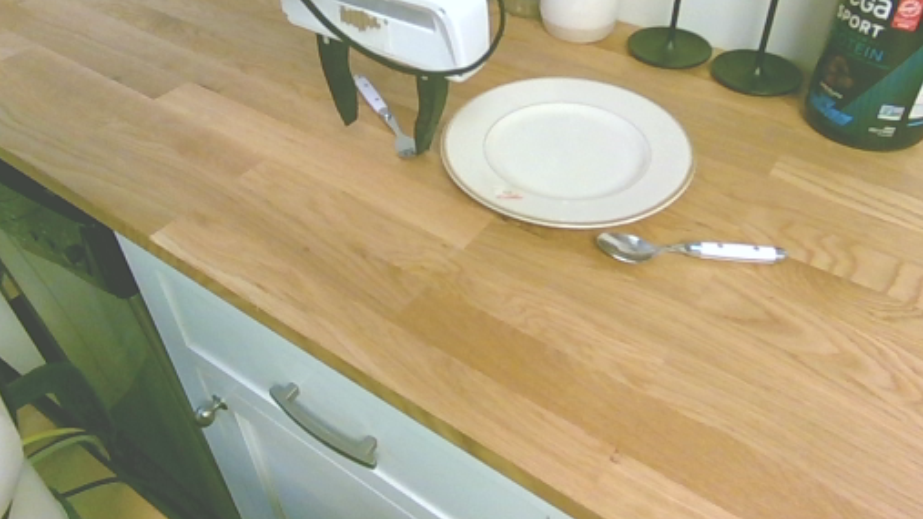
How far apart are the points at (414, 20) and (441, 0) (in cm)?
4.5
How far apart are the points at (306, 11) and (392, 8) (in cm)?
9.8
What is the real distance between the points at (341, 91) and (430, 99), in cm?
10.6
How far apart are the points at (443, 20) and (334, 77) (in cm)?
16.6
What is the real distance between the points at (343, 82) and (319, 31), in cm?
5.3
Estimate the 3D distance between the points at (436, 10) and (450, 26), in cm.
1.6
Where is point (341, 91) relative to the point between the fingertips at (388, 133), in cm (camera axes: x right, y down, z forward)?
-4.3, -3.8, -1.2
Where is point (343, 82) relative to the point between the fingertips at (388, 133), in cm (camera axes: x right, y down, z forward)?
-3.9, -4.6, -2.0
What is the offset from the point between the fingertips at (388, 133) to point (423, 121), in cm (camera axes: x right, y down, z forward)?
3.7, -0.8, -5.2
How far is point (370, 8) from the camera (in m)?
0.580
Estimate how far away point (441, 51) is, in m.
0.559
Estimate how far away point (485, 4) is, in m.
0.556
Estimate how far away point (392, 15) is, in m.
0.571
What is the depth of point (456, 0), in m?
0.529
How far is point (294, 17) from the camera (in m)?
0.633
